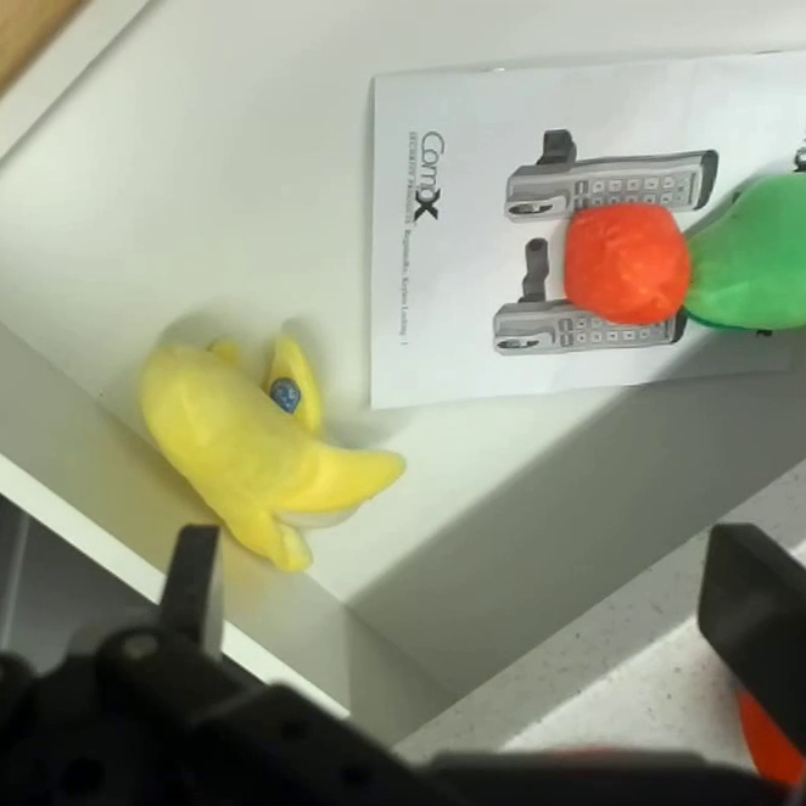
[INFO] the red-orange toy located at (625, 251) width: 49 mm
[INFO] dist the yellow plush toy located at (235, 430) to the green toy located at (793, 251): 236 mm
